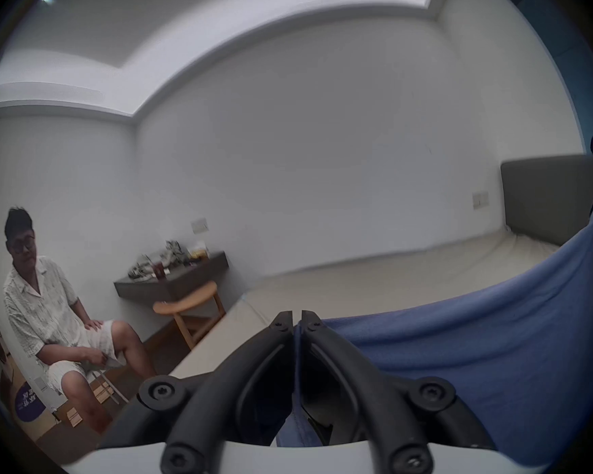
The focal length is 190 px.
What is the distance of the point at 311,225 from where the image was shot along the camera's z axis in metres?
1.279

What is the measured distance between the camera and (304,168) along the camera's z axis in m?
1.201

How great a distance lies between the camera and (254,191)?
1311 millimetres

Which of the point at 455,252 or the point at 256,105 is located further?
the point at 256,105

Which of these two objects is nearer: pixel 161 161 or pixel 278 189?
pixel 278 189

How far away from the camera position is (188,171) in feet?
4.571

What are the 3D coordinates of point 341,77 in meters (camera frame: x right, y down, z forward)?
(0.308, -1.082, 0.987)

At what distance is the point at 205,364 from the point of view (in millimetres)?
582

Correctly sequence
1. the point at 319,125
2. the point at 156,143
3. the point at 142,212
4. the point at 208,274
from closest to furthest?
the point at 319,125 < the point at 208,274 < the point at 156,143 < the point at 142,212

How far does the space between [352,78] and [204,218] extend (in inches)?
60.42

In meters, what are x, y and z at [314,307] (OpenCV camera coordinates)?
(0.083, 0.329, 0.863)

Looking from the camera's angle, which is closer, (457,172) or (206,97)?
(457,172)

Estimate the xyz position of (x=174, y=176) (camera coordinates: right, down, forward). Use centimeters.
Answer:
(-108.7, -52.7, 143.8)

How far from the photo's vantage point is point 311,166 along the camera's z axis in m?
1.188

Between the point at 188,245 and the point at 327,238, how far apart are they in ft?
3.966

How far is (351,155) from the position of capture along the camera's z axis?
1.117 m

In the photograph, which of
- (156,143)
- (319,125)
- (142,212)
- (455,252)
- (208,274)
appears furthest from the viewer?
(142,212)

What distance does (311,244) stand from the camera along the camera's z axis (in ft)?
4.296

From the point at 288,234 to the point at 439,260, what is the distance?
3.215ft

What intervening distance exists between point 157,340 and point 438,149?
2890 mm

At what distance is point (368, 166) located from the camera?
3.644 ft

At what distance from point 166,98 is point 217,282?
189.0cm

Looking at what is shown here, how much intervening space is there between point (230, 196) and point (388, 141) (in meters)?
1.163
